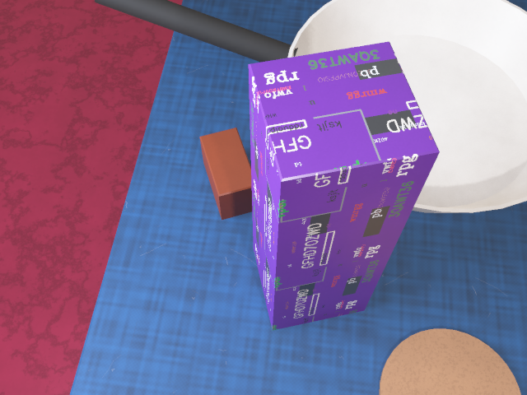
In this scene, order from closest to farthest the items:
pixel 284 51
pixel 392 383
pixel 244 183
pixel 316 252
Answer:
pixel 316 252 → pixel 392 383 → pixel 244 183 → pixel 284 51

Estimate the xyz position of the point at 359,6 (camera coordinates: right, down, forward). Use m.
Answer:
(0.086, -0.172, 0.513)

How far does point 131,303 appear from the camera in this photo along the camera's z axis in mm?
407

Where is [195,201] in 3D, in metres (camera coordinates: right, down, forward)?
(-0.054, 0.003, 0.450)

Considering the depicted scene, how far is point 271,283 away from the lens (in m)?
0.342

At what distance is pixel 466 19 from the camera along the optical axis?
1.704 ft

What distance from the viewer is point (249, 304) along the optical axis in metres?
0.407

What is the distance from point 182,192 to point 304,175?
24.0cm

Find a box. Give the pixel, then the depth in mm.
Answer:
(332, 176), 232 mm

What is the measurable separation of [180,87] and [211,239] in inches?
6.03

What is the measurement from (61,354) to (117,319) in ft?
3.196

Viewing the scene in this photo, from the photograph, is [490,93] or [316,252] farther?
[490,93]

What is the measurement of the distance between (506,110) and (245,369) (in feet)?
1.019

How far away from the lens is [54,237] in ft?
4.649

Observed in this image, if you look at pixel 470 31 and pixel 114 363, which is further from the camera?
pixel 470 31

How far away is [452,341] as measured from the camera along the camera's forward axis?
39.0cm

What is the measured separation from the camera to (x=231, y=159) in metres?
0.424

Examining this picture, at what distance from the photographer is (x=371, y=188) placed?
0.813 feet
